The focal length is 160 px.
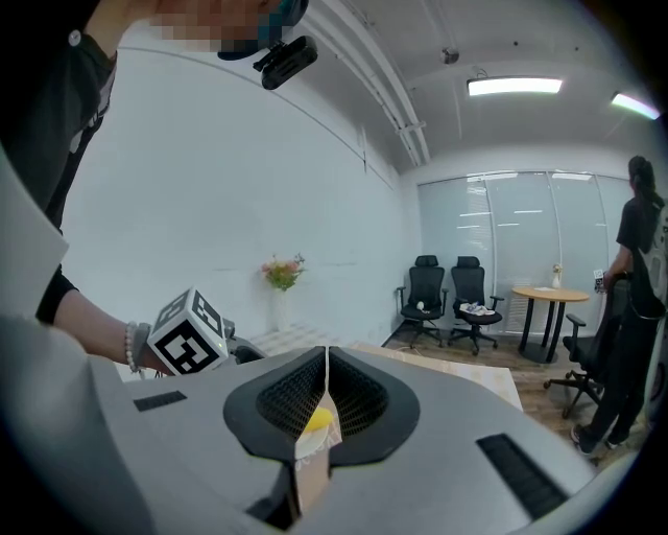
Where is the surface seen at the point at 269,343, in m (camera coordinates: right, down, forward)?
(-0.254, 0.308, 0.587)

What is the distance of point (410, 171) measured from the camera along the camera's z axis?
2149 mm

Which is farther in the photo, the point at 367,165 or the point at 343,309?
the point at 367,165

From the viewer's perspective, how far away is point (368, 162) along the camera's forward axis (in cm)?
146.0

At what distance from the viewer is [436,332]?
6.059ft

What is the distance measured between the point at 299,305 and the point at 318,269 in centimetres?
25.0

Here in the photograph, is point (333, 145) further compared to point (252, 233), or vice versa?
point (333, 145)

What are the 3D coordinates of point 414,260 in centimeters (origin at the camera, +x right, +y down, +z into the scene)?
(125.1, -11.2, 220.2)

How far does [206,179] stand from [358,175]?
1219mm

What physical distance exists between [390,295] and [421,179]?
1.850 m

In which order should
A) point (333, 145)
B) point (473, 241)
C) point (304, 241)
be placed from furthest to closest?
point (473, 241) > point (333, 145) > point (304, 241)

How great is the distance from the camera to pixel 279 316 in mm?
709

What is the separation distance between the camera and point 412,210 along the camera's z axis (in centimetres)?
217.8

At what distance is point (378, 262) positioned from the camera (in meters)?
1.572

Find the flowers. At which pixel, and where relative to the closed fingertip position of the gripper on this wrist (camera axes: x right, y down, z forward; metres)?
[280, 273], offset (-0.211, -0.031, 0.543)

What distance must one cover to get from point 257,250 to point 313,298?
427 millimetres

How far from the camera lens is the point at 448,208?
1.889 m

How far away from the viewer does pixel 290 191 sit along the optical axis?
78.9 centimetres
